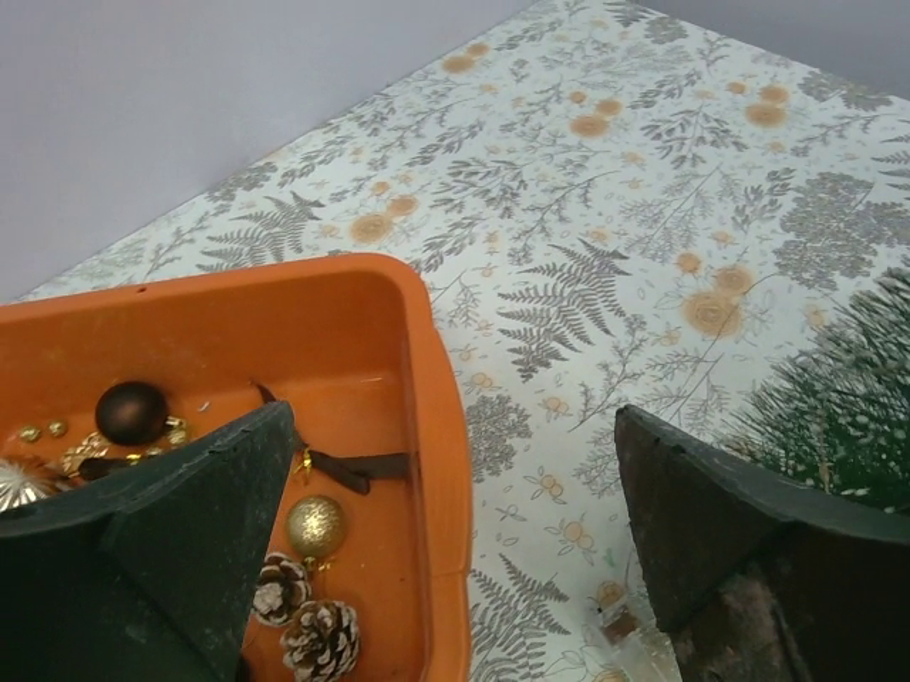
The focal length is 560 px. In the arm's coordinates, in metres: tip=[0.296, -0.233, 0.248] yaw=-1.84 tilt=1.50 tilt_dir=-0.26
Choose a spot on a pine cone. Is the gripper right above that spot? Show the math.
Pine cone: pixel (320, 642)
Going straight down, the gripper lands at: (490, 603)
Offset right in the image ≈ -0.091 m
Offset up in the image ≈ -0.027 m
Image right, in the arm's axes = (cos(yaw), sin(yaw)) = (cos(-1.84), sin(-1.84)) = (-0.266, -0.964)
Image up, in the arm's axes = (-sin(yaw), cos(yaw)) = (0.964, -0.266)
Move = offset right × image right + offset up × image up = -0.091 × (-0.266, -0.964) + (-0.027) × (0.964, -0.266) = (-0.002, 0.095) m
New position = tip + move = (0.296, -0.233) + (-0.002, 0.095) = (0.294, -0.138) m
Distance to move = √((-0.002)² + 0.095²) = 0.095 m
Lined up (within 0.02 m)? 0.095 ≥ 0.02, so no
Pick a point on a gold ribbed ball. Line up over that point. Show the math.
Gold ribbed ball: pixel (317, 524)
Going straight down, the gripper lands at: (490, 603)
Offset right in the image ≈ -0.103 m
Offset up in the image ≈ 0.037 m
Image right, in the arm's axes = (cos(yaw), sin(yaw)) = (cos(-1.84), sin(-1.84)) = (-0.266, -0.964)
Image up, in the arm's axes = (-sin(yaw), cos(yaw)) = (0.964, -0.266)
Move = offset right × image right + offset up × image up = -0.103 × (-0.266, -0.964) + 0.037 × (0.964, -0.266) = (0.063, 0.089) m
New position = tip + move = (0.296, -0.233) + (0.063, 0.089) = (0.359, -0.144) m
Distance to move = √(0.063² + 0.089²) = 0.109 m
Lined up before the move (within 0.02 m)? 0.109 ≥ 0.02, so no
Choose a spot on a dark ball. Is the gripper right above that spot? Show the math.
Dark ball: pixel (131, 412)
Going straight down, the gripper lands at: (490, 603)
Offset right in the image ≈ -0.248 m
Offset up in the image ≈ 0.116 m
Image right, in the arm's axes = (cos(yaw), sin(yaw)) = (cos(-1.84), sin(-1.84)) = (-0.266, -0.964)
Image up, in the arm's axes = (-sin(yaw), cos(yaw)) = (0.964, -0.266)
Move = offset right × image right + offset up × image up = -0.248 × (-0.266, -0.964) + 0.116 × (0.964, -0.266) = (0.178, 0.208) m
New position = tip + move = (0.296, -0.233) + (0.178, 0.208) = (0.474, -0.025) m
Distance to move = √(0.178² + 0.208²) = 0.274 m
Lined up (within 0.02 m)? 0.274 ≥ 0.02, so no
